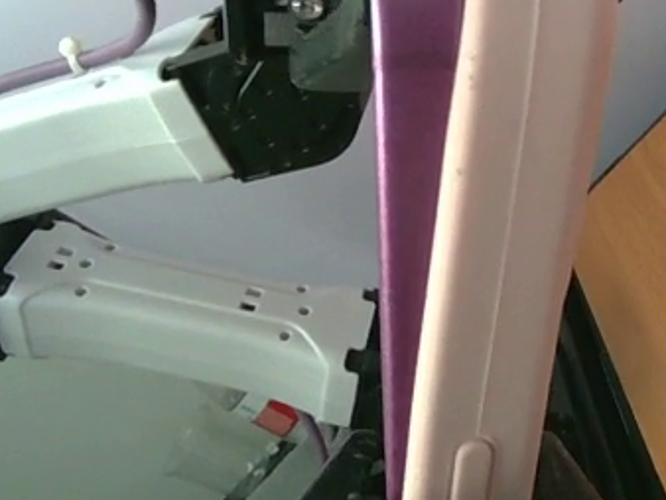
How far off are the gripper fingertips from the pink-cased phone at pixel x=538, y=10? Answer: 2.3 inches
